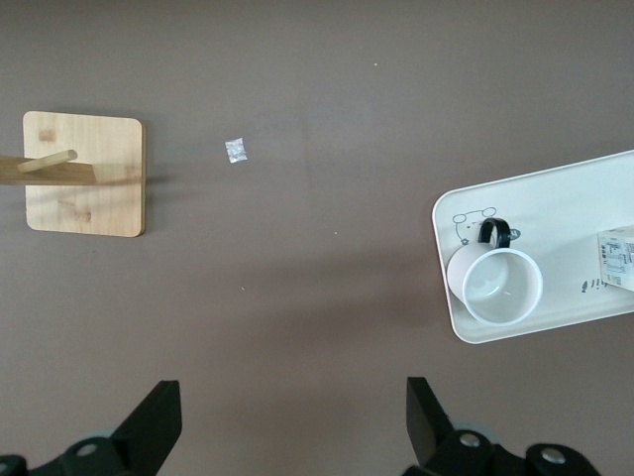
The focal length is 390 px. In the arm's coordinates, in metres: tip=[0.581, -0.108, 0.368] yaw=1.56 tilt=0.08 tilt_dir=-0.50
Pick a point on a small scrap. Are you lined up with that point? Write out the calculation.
Small scrap: pixel (235, 151)
Where the gripper would land: (322, 244)
Error right in the picture ≈ -0.116 m
Error up in the picture ≈ 0.131 m
Picture right, in the arm's axes = (cos(yaw), sin(yaw)) = (cos(1.56), sin(1.56)) = (0.011, 1.000)
Picture up, in the arm's axes = (-sin(yaw), cos(yaw)) = (-1.000, 0.011)
Move = error right × picture right + error up × picture up = -0.116 × (0.011, 1.000) + 0.131 × (-1.000, 0.011) = (-0.132, -0.115) m
New position = tip + move = (0.581, -0.108) + (-0.132, -0.115) = (0.449, -0.223) m
Distance to move = √((-0.132)² + (-0.115)²) = 0.175 m
Lined up (within 0.02 m)? 0.175 ≥ 0.02, so no
